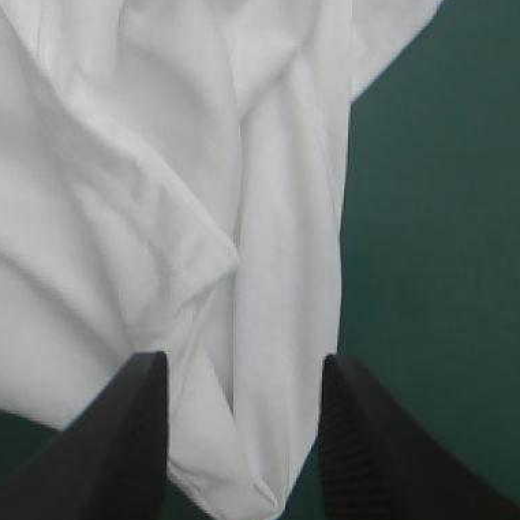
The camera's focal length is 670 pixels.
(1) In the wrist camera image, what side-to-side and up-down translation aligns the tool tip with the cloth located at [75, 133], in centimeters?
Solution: left by 7.0; up by 0.8
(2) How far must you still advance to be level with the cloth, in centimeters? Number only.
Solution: 18.1
